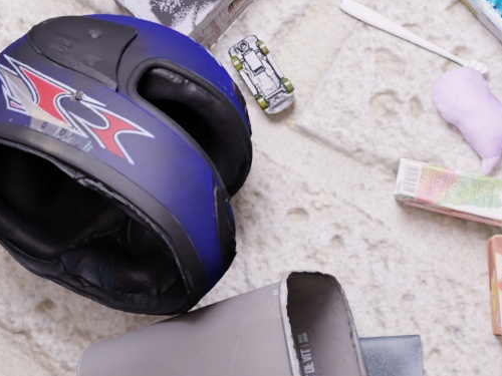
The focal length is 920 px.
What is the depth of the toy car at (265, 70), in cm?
99.5
